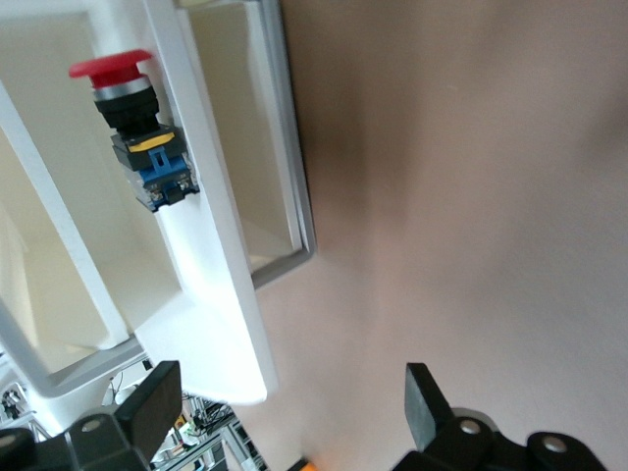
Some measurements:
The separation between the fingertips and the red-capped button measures 17.3cm.
